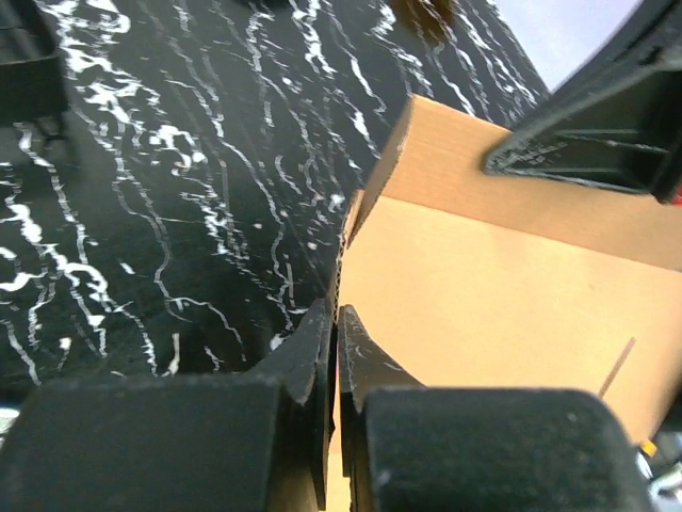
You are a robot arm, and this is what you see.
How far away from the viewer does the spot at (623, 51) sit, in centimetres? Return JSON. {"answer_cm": 18.0}
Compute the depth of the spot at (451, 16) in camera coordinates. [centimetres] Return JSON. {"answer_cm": 58.2}
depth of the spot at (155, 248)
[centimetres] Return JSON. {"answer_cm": 29.7}
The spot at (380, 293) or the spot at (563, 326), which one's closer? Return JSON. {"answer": "spot at (380, 293)"}
